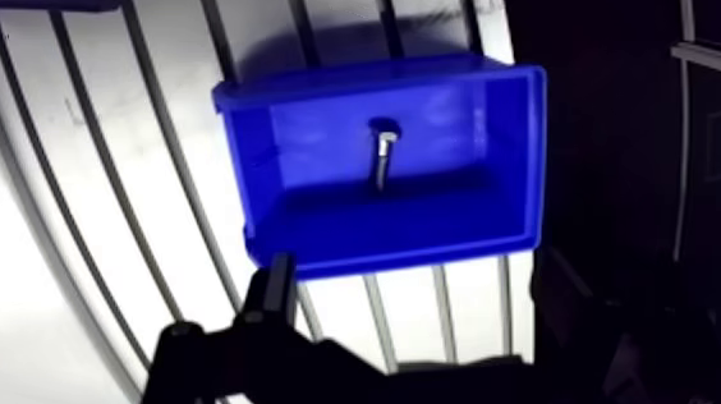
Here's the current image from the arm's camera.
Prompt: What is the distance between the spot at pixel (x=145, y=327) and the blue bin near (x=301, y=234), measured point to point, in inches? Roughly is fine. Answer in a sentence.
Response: I get 7 inches.

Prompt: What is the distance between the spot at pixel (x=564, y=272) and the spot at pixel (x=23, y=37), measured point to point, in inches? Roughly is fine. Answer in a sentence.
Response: I get 13 inches.

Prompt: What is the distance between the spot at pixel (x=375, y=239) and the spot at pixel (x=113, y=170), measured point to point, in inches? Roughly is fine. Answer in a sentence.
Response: I get 7 inches.

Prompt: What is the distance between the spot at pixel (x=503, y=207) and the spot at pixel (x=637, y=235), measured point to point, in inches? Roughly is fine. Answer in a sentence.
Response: I get 59 inches.

